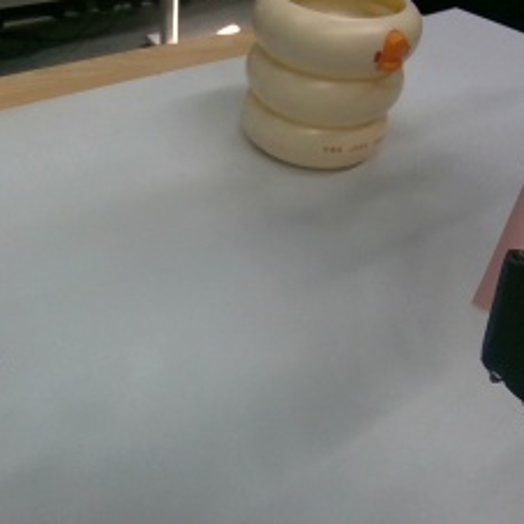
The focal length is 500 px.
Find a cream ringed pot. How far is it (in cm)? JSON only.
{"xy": [333, 102], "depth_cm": 29.9}
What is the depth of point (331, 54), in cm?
28.0
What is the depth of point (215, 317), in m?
0.25
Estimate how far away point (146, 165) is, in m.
0.34
